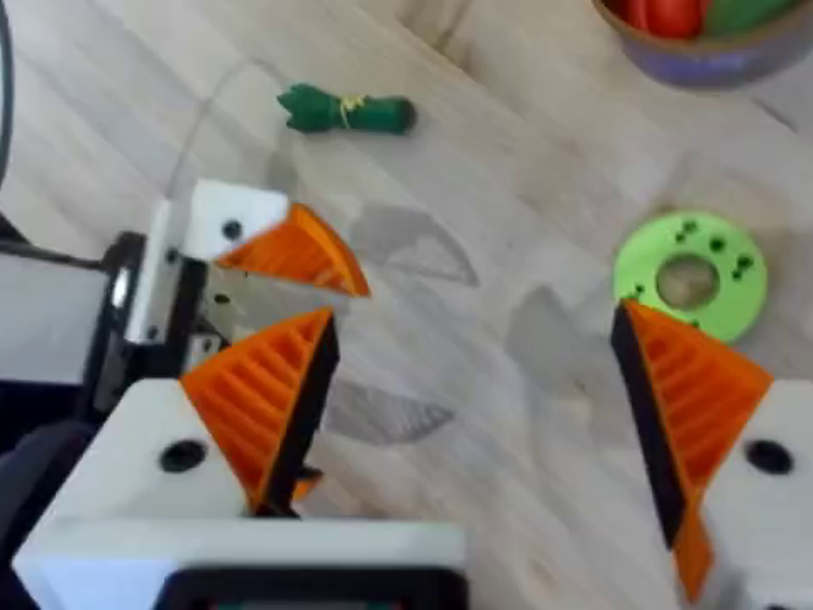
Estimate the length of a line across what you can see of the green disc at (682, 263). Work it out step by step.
Physical size ~ 8.7 cm
Endpoints: (627, 241), (765, 296)
Apparent size = sqrt((765 - 627)**2 + (296 - 241)**2) = 149 px
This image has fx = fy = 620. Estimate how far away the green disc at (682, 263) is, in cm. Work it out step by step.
Distance = focal length * physical size / apparent size = 620 * 8.7 / 149 = 36.2 cm
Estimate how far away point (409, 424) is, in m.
0.471
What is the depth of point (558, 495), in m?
0.437
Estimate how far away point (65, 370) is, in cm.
29.6
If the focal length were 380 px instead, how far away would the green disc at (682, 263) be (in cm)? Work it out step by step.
Distance = focal length * physical size / apparent size = 380 * 8.7 / 149 = 22.2 cm
